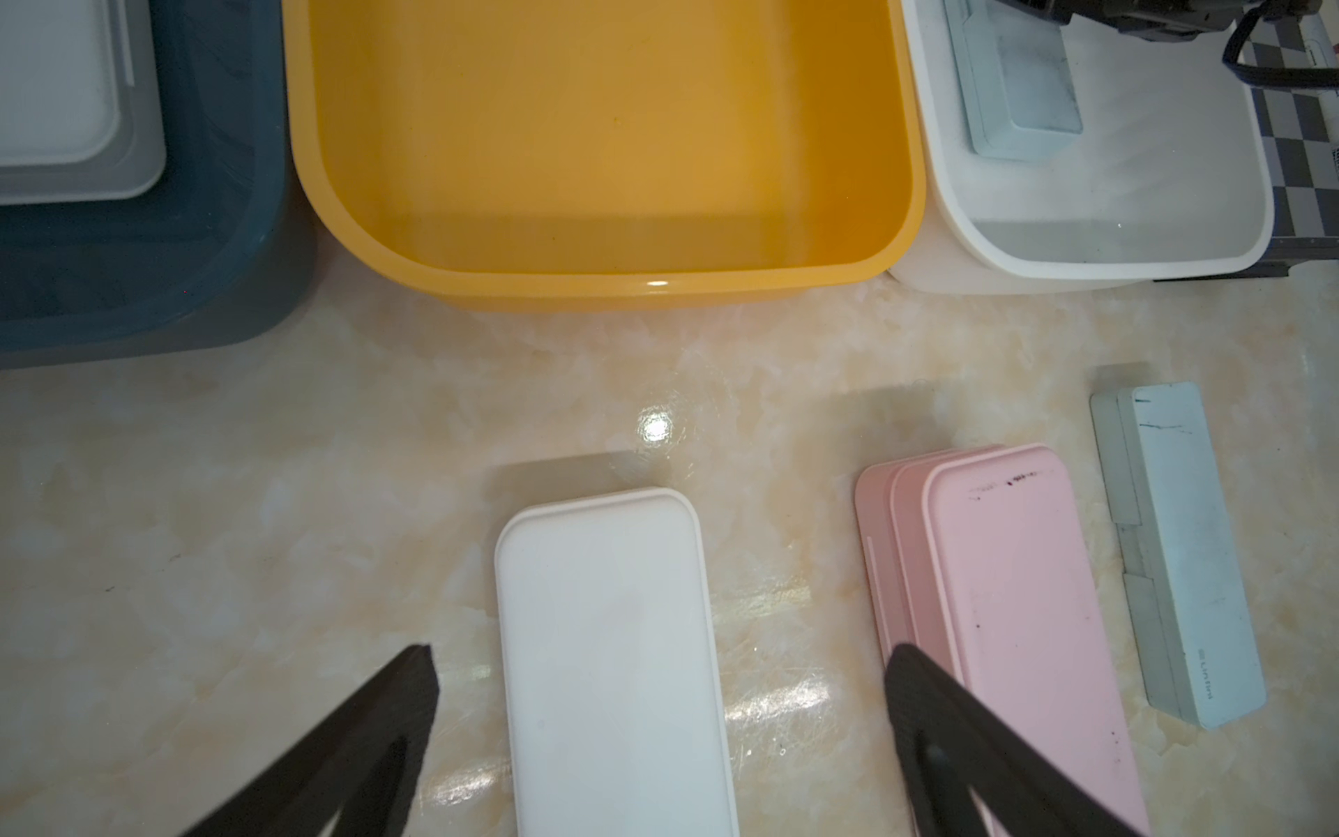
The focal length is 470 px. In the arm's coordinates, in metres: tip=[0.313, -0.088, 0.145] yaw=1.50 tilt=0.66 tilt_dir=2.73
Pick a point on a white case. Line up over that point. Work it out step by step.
White case: pixel (609, 653)
Spot straight below the gripper: (601, 575)
Gap right in the picture ≈ 0.004 m
Gap up in the picture ≈ -0.029 m
Picture right, in the arm's axes = (cos(yaw), sin(yaw)) = (cos(1.50), sin(1.50)) = (0.071, 0.997)
Picture up, in the arm's axes = (-sin(yaw), cos(yaw)) = (-0.997, 0.071)
Move = gap right · picture right + gap up · picture up = 0.004 · (0.071, 0.997) + (-0.029) · (-0.997, 0.071) = (0.029, 0.002) m
New position = tip + move = (0.313, -0.088) + (0.029, 0.002) = (0.342, -0.086) m
Distance to move = √(0.029² + 0.002²) = 0.029 m
Already lined up (within 0.02 m)? 0.029 ≥ 0.02, so no
